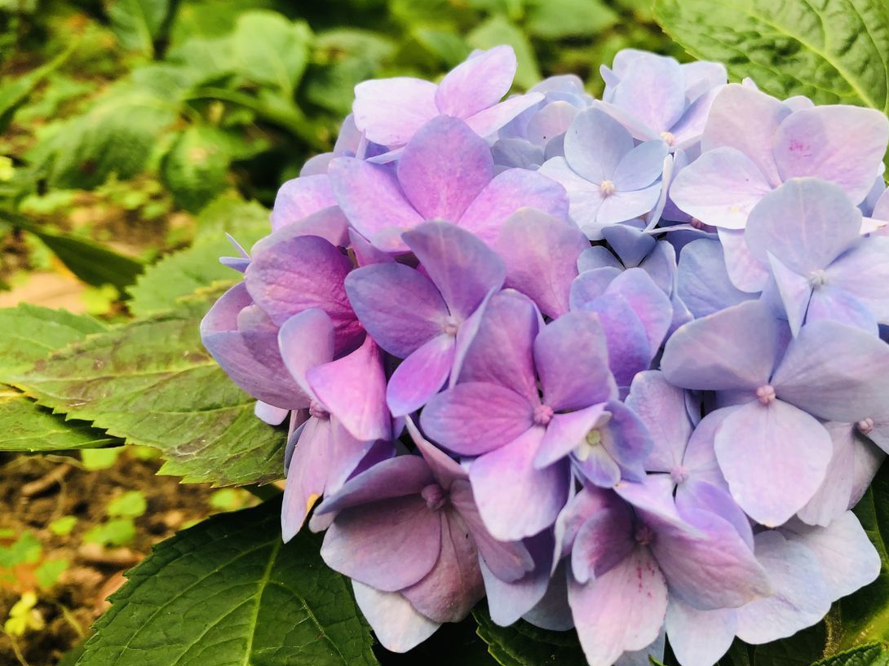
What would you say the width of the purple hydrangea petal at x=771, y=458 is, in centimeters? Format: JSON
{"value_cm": 2.0}
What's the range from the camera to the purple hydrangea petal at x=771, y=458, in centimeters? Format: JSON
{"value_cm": 19.0}
